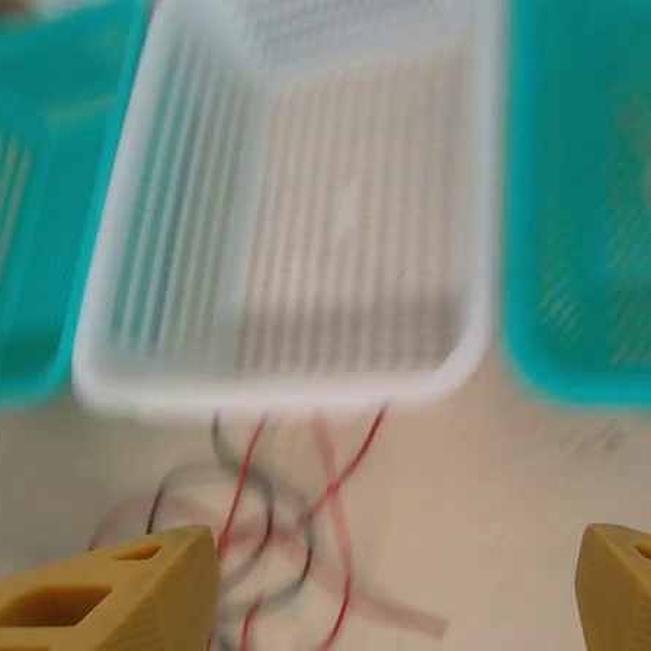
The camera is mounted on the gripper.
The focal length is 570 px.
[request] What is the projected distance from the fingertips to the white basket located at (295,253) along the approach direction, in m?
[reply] 0.359 m
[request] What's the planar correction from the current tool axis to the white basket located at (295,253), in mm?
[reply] left 81 mm, down 64 mm
